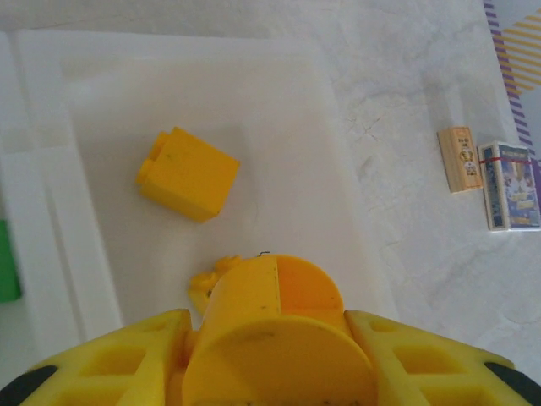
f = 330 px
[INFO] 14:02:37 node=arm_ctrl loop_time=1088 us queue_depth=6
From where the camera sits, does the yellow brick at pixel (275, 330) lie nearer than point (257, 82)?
yes

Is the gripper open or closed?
It looks open.

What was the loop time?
The loop time was 1088 us.

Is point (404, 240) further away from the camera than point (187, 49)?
yes

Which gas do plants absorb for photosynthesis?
Plants absorb carbon dioxide for photosynthesis.

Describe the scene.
A yellow gripper reaches over a white bin holding yellow plastic pieces. Part of a green object shows at the left edge. On the pale marbled surface to the right are a small tan block-shaped item and a colorful little box.

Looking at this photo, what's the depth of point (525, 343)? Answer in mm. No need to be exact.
320

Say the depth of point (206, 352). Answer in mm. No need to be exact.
62

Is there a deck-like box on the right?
Yes, there is.

